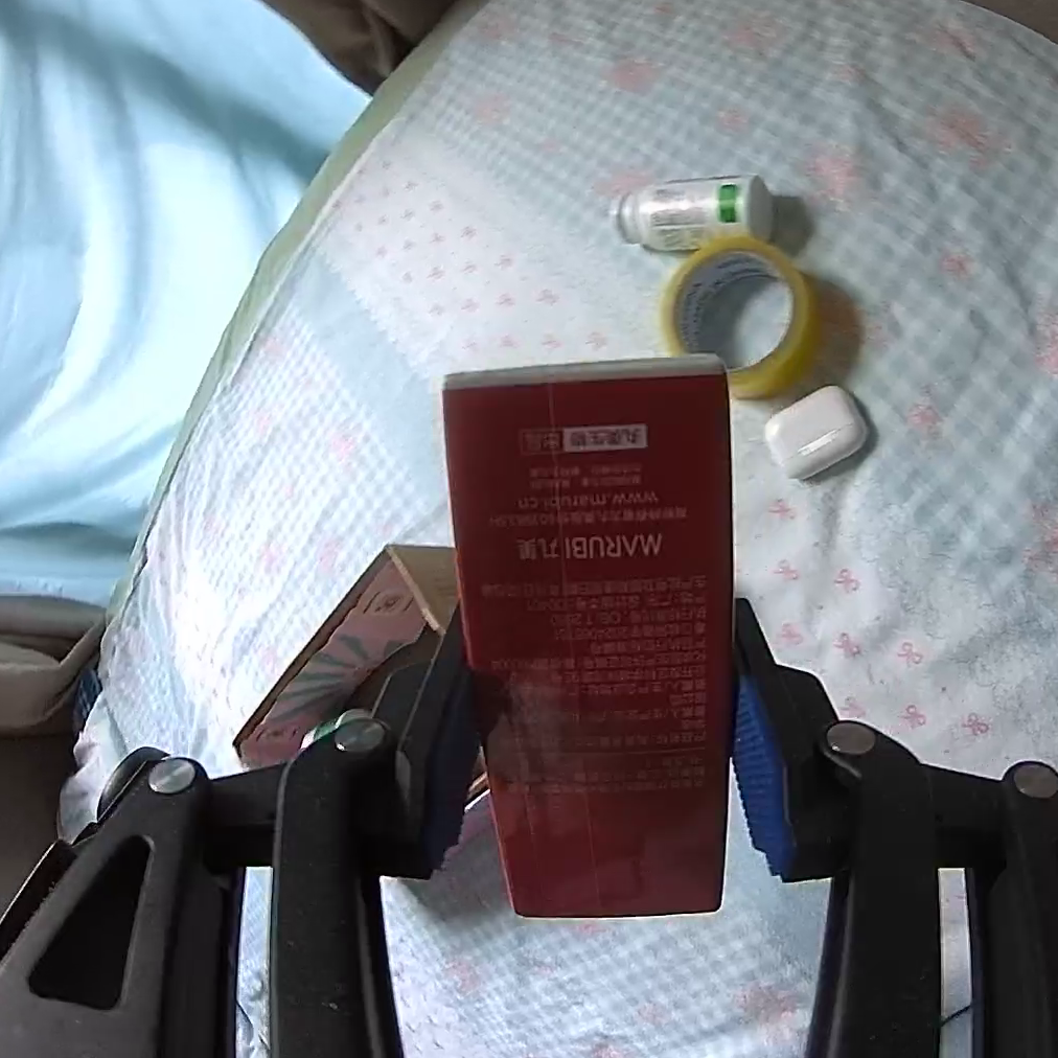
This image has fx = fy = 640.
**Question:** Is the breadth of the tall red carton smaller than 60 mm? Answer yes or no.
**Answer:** yes

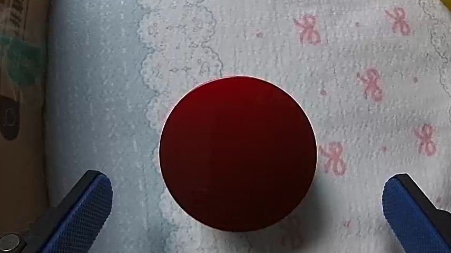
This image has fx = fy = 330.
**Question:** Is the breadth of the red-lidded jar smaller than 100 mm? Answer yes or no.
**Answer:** yes

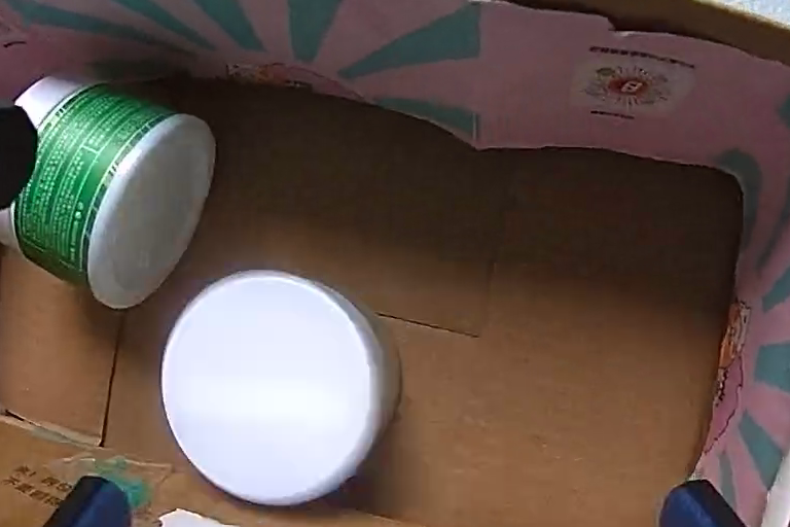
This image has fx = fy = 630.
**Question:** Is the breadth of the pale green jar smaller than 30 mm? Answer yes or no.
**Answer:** no

